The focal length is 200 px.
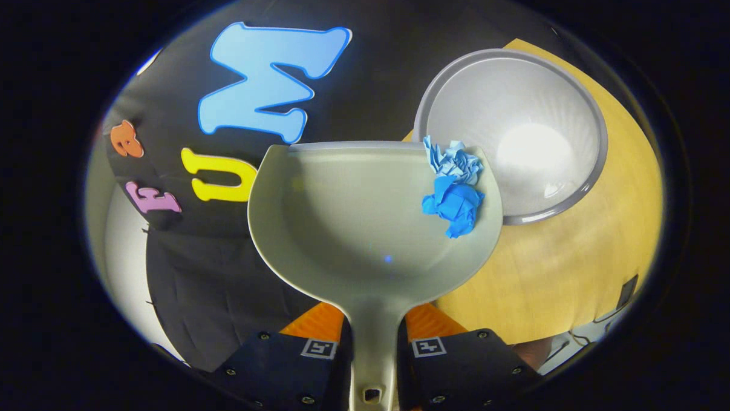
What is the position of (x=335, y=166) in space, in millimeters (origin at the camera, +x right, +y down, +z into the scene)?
(-27, -39, 168)

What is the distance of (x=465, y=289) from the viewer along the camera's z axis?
1.140 ft

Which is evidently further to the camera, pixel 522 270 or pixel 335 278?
pixel 522 270

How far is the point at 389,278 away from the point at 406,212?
0.200 ft

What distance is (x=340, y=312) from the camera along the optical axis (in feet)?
0.330

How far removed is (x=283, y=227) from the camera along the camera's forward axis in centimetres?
15.1

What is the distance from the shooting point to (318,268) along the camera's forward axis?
137 mm

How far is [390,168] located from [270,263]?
127 mm

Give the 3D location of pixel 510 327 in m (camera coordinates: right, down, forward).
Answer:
(0.286, 0.276, 0.226)

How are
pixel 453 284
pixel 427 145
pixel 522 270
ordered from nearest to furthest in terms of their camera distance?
pixel 453 284, pixel 427 145, pixel 522 270

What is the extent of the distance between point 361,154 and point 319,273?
4.62 inches

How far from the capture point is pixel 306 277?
12.1 cm

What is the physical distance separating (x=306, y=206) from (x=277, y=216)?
28mm

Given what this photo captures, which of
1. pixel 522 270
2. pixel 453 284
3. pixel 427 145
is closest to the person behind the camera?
pixel 453 284

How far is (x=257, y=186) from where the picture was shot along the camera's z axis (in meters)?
0.141

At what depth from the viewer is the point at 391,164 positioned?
0.540 ft

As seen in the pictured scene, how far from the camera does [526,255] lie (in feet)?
0.812

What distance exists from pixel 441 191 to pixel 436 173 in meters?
0.024

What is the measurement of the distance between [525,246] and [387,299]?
1.013 ft

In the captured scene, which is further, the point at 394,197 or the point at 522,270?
the point at 522,270

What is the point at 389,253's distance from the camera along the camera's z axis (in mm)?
148

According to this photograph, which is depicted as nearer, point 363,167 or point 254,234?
point 254,234

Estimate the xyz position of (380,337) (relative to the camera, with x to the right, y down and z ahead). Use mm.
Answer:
(8, 81, 82)
